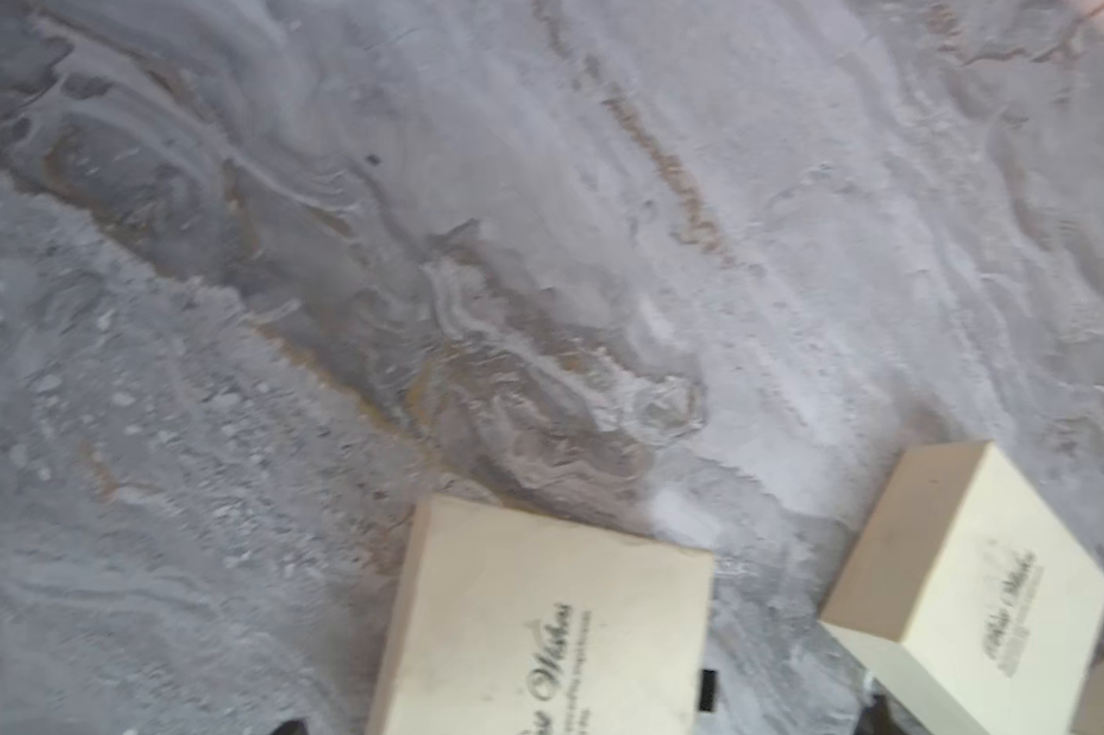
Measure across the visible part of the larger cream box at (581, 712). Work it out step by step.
Physical span ≈ 7.9 cm
Opposite edges: (376, 687), (692, 726)
Span in pixels = √((692 − 376)² + (726 − 687)²) = 318 px
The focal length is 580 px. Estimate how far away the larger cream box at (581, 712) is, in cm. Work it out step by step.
Distance from the camera = focal length × physical span / span in pixels = 580 × 7.9 / 318 = 14.4 cm
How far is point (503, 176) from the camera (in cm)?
18.6
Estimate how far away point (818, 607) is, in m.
0.210
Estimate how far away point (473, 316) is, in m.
0.178
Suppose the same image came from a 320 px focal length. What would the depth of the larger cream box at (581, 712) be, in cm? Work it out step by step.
Distance from the camera = focal length × physical span / span in pixels = 320 × 7.9 / 318 = 7.9 cm
